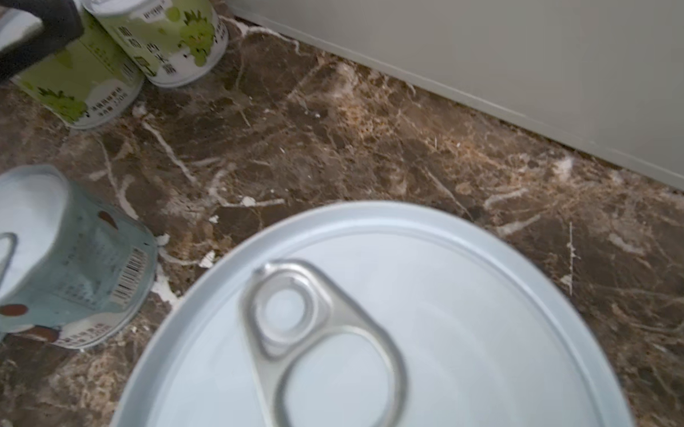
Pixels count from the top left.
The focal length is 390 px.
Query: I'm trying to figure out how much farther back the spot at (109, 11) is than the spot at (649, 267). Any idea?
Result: 10.5 cm
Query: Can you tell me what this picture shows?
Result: It shows a close-up of a can's pale metal lid with a pull tab, with a few other labelled cans standing on a brown marble-patterned surface beside a plain grey panel.
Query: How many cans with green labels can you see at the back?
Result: There are two cans with green labels.
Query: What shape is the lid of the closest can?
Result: The lid is round.
